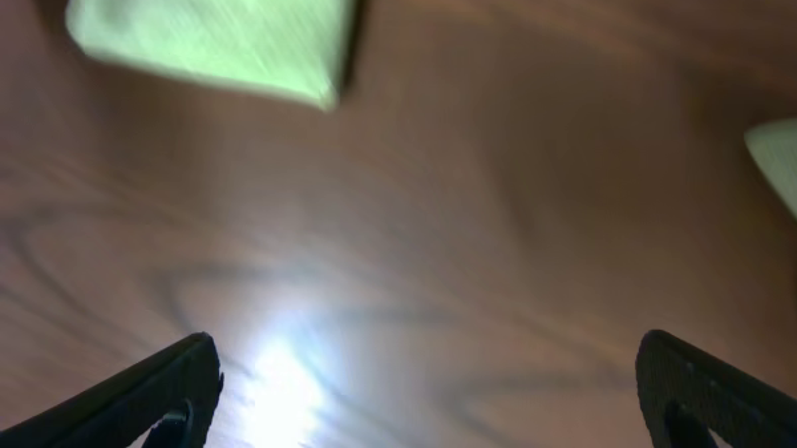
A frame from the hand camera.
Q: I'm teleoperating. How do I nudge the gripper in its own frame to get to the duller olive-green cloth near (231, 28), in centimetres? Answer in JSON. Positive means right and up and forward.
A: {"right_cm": -10.6, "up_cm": 6.2, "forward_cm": 18.4}
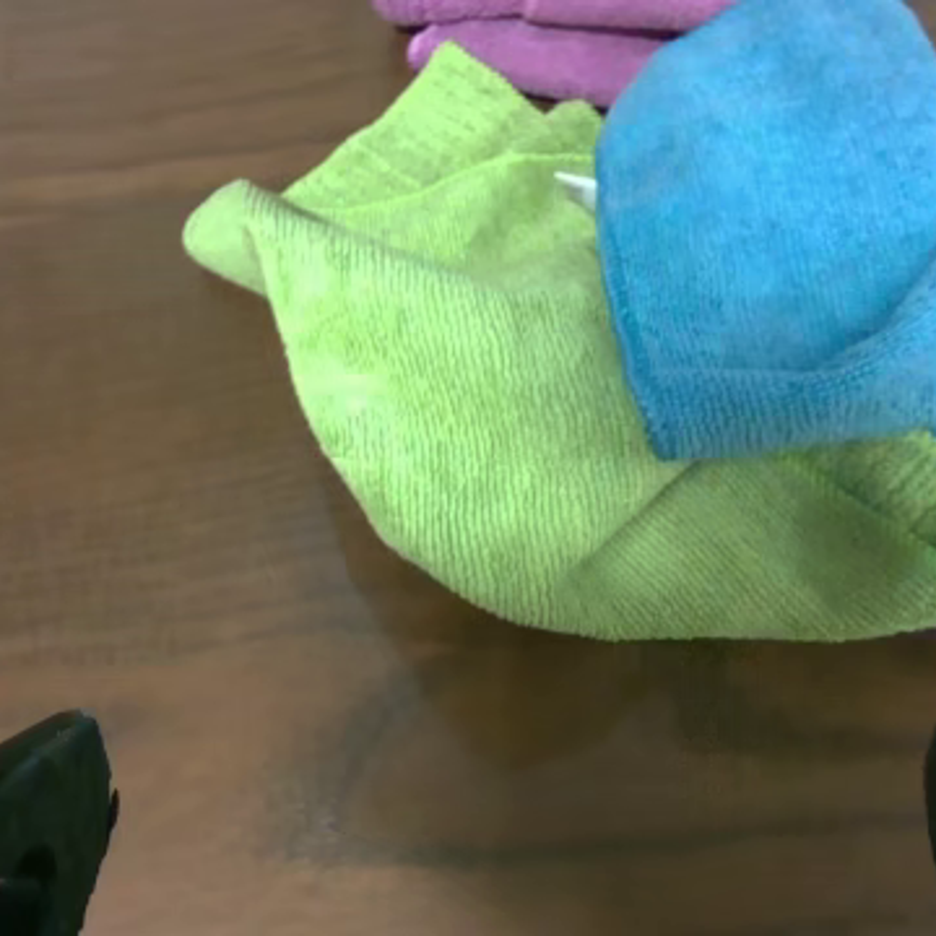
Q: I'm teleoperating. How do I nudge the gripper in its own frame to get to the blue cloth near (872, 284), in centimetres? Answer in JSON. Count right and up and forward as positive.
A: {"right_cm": 8.4, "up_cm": 2.8, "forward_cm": 12.3}
